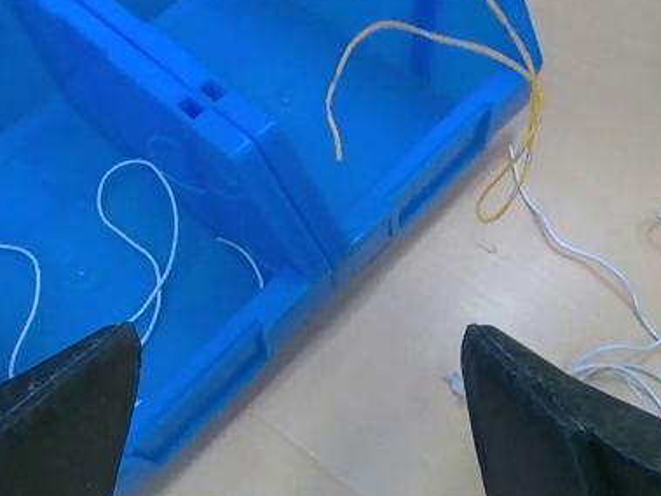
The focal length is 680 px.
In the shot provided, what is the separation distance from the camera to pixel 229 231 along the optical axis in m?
0.33

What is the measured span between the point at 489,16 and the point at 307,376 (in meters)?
0.19

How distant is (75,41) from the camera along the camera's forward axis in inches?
11.83

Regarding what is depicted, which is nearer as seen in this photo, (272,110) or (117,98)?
(117,98)

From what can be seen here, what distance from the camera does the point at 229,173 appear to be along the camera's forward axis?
0.27 metres

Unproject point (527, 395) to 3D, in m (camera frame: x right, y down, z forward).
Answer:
(0.030, 0.022, 0.103)

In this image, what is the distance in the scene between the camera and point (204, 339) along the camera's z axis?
33.6 cm

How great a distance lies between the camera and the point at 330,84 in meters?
0.40

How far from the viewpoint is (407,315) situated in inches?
13.36

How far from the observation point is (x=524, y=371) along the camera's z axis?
11.1cm

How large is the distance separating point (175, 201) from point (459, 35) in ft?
0.57

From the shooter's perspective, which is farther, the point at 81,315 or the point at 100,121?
the point at 100,121

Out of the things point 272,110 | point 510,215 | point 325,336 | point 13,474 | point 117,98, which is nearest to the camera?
point 13,474

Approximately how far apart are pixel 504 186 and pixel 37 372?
0.30 meters

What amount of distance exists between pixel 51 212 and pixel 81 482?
0.952ft

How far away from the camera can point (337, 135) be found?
1.273 ft

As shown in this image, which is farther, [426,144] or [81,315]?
[81,315]

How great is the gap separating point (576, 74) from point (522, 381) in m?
0.34

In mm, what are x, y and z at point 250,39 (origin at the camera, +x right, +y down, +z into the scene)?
(-50, -129, 426)

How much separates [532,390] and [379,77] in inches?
12.92

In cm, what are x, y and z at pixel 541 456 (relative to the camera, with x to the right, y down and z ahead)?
(3.0, 3.0, 9.7)

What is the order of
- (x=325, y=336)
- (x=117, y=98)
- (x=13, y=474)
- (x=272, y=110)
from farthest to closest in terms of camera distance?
(x=272, y=110) → (x=325, y=336) → (x=117, y=98) → (x=13, y=474)

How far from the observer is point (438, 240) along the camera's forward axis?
1.174 feet
